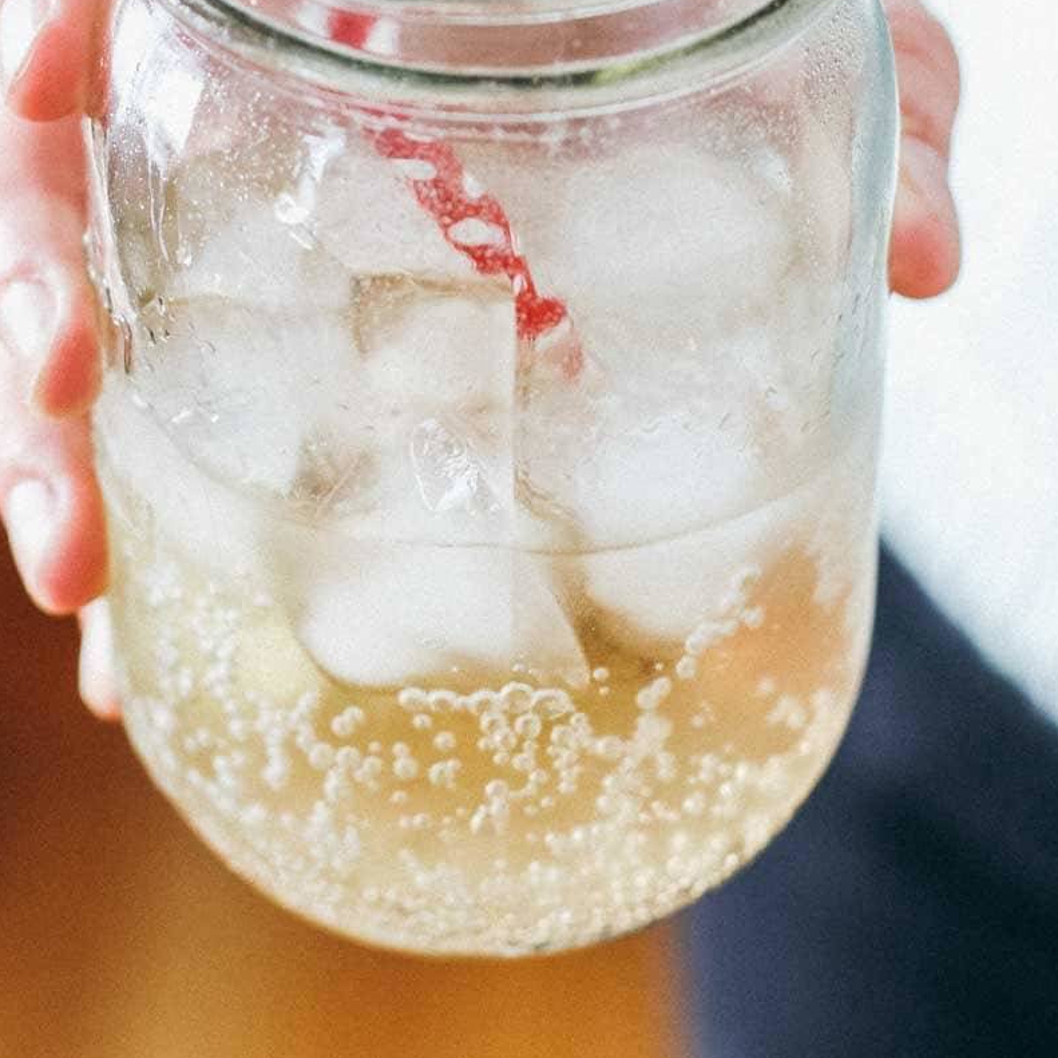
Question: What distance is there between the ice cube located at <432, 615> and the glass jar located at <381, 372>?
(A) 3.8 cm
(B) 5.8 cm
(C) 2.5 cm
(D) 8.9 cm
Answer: C

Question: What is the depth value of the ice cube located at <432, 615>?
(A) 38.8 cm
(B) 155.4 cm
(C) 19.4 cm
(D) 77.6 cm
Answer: A

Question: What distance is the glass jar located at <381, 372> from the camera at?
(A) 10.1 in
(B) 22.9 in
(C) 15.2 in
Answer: C

